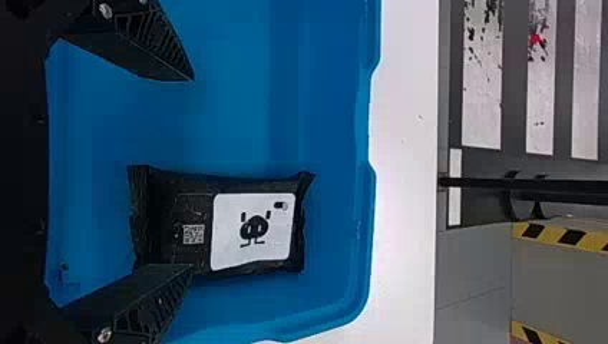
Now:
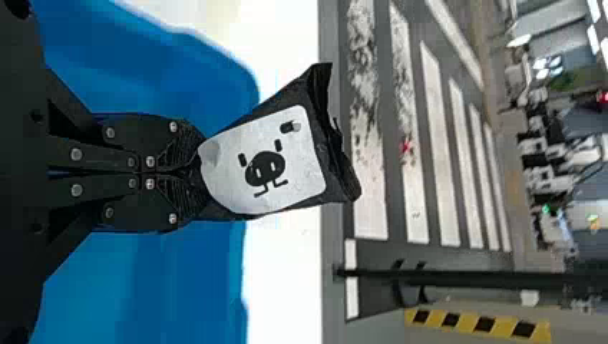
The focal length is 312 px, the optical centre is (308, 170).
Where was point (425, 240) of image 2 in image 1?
[548, 151]
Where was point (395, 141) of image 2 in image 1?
[521, 31]
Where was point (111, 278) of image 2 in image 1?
[252, 144]
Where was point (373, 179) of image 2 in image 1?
[487, 82]
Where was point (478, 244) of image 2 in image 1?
out of view
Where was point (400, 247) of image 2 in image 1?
[516, 158]
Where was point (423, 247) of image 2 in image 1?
[546, 159]
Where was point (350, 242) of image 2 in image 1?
[455, 152]
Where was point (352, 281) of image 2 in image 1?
[454, 191]
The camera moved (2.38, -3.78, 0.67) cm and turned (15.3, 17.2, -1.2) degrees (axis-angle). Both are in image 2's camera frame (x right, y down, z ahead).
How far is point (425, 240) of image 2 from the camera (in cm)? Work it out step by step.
Match in image 1: (548, 151)
Lens distortion: small
Corrected for the turn = (548, 151) rotated by (-15.3, -17.2, 1.2) degrees = (426, 236)
Parallax in y = 236 - 240 = -4 px, too small to triangulate
Estimated depth ≈ 263.8 cm
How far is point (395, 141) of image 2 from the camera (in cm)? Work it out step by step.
Match in image 1: (521, 31)
Lens distortion: small
Corrected for the turn = (521, 31) rotated by (-15.3, -17.2, 1.2) degrees = (396, 137)
Parallax in y = 137 - 141 = -4 px, too small to triangulate
Estimated depth ≈ 252.9 cm
